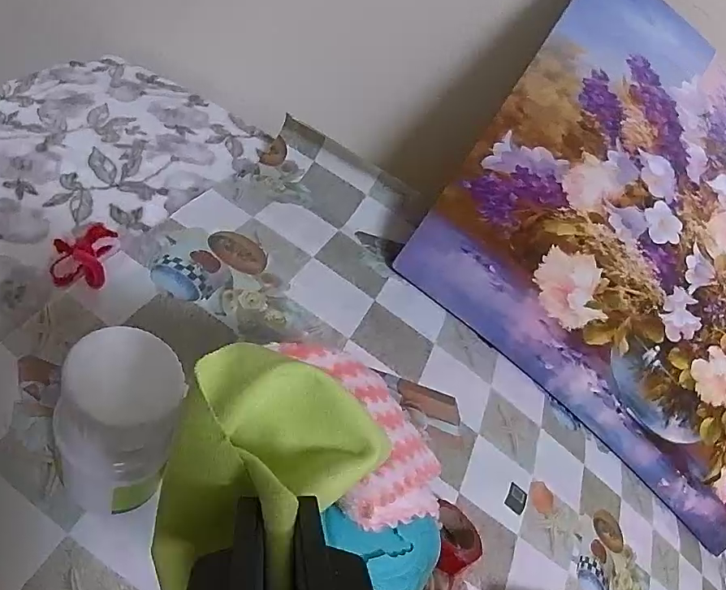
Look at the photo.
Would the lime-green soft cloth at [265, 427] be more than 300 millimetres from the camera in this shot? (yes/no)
No
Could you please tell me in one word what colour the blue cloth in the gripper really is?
Green
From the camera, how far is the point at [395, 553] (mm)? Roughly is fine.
193
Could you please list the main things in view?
Cloth, painting, white-topped container, red ribbon-like item, pink-and-white striped fabric, turquoise object, gripper
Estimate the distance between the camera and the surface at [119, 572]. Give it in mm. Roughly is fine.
201
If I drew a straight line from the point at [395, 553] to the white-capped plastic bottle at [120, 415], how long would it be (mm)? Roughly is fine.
128
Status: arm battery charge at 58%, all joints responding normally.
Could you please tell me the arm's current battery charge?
58%
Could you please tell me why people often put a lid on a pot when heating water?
A lid keeps heat in, so the water boils sooner.
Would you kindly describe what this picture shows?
A black gripper holds a lime-green cloth over a table with a checked, patterned cover, with a floral painting and several small items nearby.
